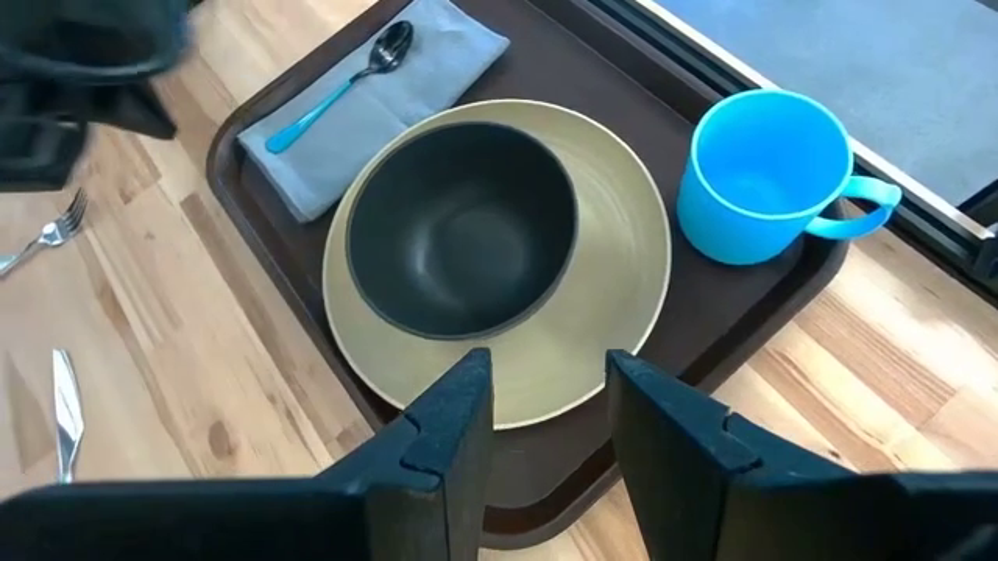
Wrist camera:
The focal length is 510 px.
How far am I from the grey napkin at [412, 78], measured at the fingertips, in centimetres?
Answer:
I estimate 41.5 cm.
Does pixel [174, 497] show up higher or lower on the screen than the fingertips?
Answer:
Pixel [174, 497] is lower in the image.
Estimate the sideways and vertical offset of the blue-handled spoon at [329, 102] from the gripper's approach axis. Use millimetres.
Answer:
Move 176 mm left and 49 mm up.
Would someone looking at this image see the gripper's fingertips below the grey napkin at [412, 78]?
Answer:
Yes.
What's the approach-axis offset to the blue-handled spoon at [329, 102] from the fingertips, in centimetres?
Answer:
Approx. 39.5 cm.
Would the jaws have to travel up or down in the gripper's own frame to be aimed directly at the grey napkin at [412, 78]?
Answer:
It's up in the gripper's frame.
